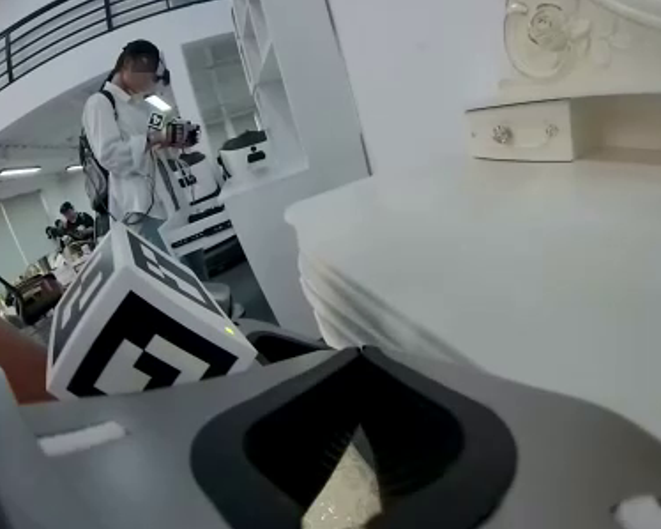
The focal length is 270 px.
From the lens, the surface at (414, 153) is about 70.7 cm away.
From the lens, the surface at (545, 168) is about 24.1 cm away.
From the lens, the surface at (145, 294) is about 9.1 cm away.
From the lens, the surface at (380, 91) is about 71.2 cm away.
